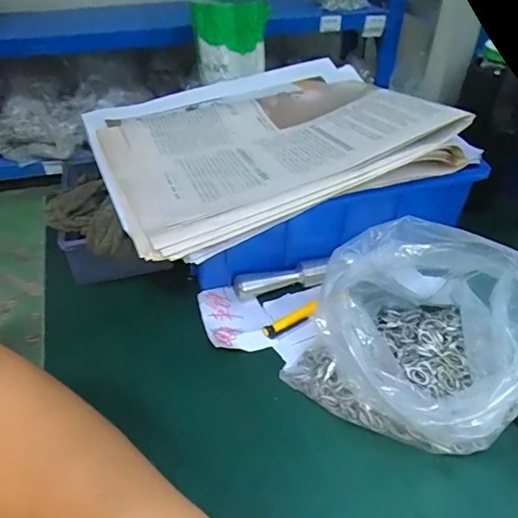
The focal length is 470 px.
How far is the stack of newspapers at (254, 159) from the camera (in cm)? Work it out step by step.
Edges: (113, 205), (473, 114)
Actual span: about 35.0 cm
Span in the image = sqrt((473 - 113)^2 + (205 - 114)^2) = 371 px
Distance from the camera = focal length * actual span / span in the image = 470 * 35.0 / 371 = 44.3 cm
